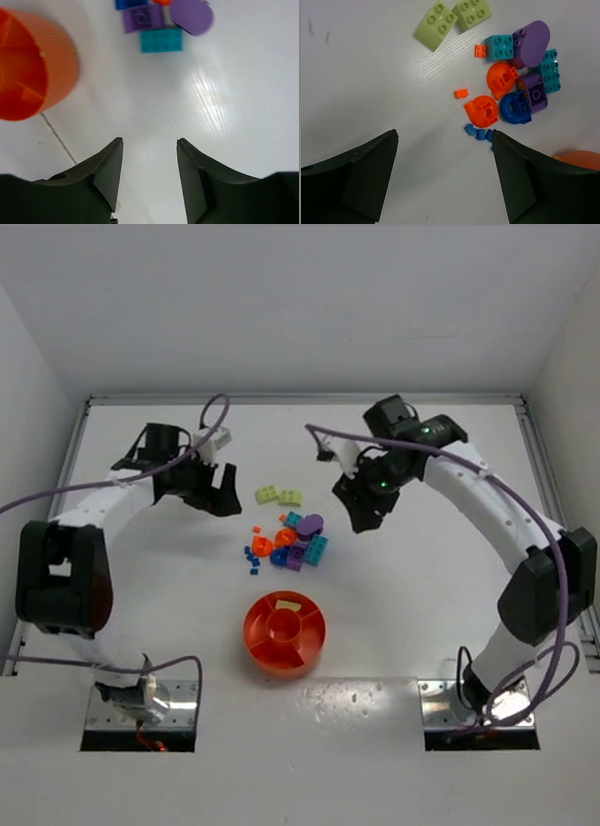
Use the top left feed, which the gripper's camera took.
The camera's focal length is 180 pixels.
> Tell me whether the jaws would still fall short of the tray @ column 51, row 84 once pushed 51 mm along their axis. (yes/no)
yes
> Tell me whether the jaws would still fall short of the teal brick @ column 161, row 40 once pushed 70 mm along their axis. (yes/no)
yes
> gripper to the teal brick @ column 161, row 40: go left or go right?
Should be right.
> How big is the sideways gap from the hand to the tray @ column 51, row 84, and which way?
About 5.0 in left, I think.
